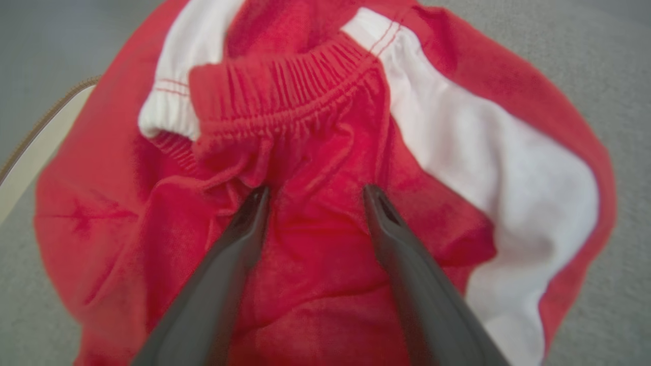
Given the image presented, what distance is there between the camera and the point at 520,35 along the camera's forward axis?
0.111 meters

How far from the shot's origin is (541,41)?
10.9 centimetres

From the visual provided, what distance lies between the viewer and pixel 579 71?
0.332 ft

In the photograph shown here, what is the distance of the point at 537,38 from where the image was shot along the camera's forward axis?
0.359 ft

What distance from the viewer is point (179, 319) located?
0.178ft

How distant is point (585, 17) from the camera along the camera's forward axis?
4.47 inches

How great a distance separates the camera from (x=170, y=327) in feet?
0.174

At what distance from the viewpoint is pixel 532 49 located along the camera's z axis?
0.108 metres
